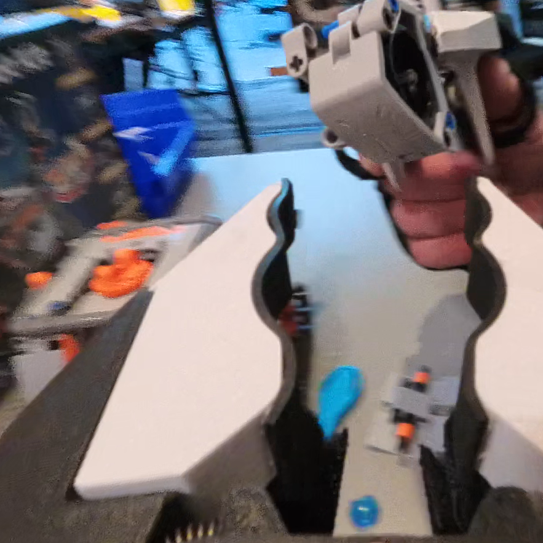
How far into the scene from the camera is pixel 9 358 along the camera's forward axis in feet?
1.395

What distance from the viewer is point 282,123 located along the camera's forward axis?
3.320 m

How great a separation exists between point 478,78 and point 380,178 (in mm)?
69

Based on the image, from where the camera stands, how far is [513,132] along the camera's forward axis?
0.202 meters

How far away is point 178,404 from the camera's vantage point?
78 mm

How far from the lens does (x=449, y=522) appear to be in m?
0.234

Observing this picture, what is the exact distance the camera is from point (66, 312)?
11.20 inches

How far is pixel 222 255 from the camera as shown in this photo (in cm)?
10.5

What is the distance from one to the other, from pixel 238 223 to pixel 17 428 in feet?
0.180

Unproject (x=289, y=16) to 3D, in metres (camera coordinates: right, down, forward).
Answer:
(0.082, -0.992, 1.871)

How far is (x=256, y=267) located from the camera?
0.331 ft

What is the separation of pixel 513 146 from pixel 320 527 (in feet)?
0.705

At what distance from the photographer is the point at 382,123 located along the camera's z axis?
134mm

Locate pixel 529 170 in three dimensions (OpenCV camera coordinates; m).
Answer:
(0.138, -0.055, 0.239)

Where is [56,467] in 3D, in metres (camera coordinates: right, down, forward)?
(-0.026, 0.024, 0.073)

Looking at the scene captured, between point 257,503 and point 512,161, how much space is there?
0.756ft
